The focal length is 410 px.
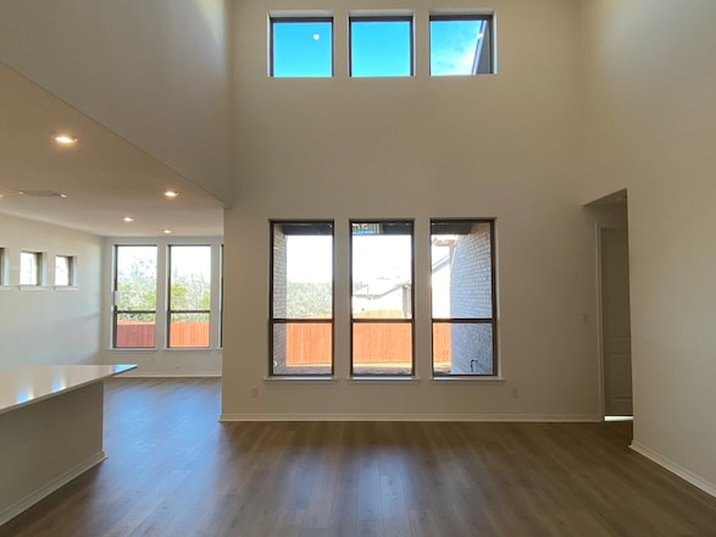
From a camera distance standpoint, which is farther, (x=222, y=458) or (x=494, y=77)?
(x=494, y=77)

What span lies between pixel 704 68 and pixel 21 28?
4391 millimetres

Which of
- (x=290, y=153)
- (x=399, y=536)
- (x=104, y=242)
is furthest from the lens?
(x=104, y=242)

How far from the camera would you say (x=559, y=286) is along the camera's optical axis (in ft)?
16.0

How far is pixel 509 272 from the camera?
4.90 metres

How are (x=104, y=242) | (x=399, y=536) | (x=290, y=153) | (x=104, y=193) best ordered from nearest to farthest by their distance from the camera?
(x=399, y=536) < (x=104, y=193) < (x=290, y=153) < (x=104, y=242)

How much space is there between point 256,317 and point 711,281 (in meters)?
4.31

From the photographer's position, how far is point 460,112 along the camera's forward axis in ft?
16.5

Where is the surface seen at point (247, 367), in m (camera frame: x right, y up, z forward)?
(-1.32, -1.18, 4.89)

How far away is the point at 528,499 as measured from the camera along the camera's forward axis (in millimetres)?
2862

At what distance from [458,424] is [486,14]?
198 inches

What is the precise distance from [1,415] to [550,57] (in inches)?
248

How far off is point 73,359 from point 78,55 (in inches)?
246

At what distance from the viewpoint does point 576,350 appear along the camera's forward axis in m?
4.83

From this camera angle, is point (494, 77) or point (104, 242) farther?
point (104, 242)

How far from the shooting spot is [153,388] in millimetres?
6487

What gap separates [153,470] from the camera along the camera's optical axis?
3397mm

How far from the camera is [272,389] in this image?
486cm

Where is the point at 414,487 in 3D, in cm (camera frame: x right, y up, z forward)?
(42, -165, 306)

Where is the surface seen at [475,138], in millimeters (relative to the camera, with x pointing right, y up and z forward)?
(1416, 1567, 5000)

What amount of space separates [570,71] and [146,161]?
484cm

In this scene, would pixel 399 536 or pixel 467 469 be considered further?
pixel 467 469

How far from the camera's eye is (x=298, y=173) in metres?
5.04
